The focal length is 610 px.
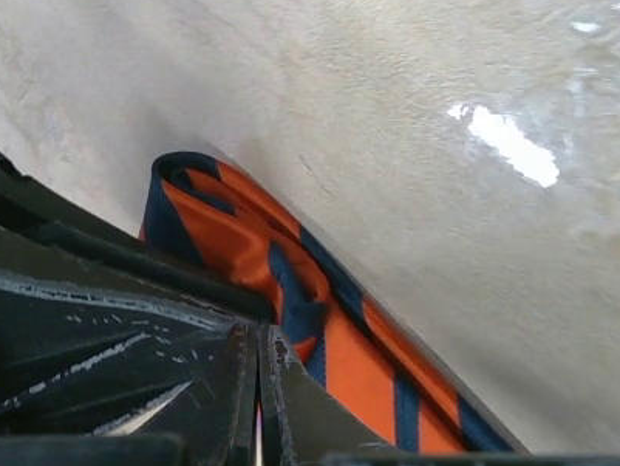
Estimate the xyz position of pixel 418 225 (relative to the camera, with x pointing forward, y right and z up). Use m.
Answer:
(0.155, 0.027, 0.002)

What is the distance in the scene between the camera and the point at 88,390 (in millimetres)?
152

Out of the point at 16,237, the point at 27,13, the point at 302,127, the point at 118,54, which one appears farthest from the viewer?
the point at 27,13

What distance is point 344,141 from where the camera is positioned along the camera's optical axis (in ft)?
0.535

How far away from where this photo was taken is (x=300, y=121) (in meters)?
0.171

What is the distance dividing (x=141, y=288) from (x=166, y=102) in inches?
3.21

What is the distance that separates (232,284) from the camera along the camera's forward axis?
0.170m

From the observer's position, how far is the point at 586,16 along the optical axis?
0.122 metres

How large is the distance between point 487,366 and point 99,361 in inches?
3.81

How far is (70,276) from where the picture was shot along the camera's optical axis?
0.442 ft

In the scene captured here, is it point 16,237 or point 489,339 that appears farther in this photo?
point 489,339

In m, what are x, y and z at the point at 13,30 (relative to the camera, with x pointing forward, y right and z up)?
(0.256, -0.128, 0.088)

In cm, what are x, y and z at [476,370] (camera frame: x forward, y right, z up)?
(15.4, 4.2, -3.5)

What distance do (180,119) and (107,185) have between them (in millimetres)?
55

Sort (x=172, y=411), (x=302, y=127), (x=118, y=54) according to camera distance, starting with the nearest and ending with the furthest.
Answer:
(x=172, y=411), (x=302, y=127), (x=118, y=54)

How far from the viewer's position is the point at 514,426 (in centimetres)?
15.1

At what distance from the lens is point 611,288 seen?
13.0 cm

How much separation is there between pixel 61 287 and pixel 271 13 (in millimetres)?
92

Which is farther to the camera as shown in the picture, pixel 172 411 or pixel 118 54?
pixel 118 54

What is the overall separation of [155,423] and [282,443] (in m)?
0.020

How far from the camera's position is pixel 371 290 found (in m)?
0.169

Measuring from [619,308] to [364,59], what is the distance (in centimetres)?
8.1

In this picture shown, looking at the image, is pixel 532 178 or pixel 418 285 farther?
pixel 418 285
